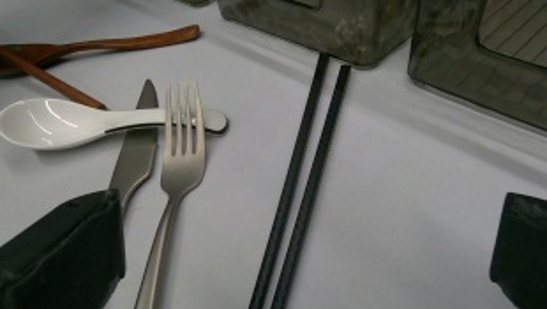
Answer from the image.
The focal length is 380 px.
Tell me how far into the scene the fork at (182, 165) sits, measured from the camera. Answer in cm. 19.9 cm
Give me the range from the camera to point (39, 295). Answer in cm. 5.9 cm
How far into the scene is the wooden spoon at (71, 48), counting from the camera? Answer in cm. 30.4 cm
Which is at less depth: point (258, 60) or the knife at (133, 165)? the knife at (133, 165)
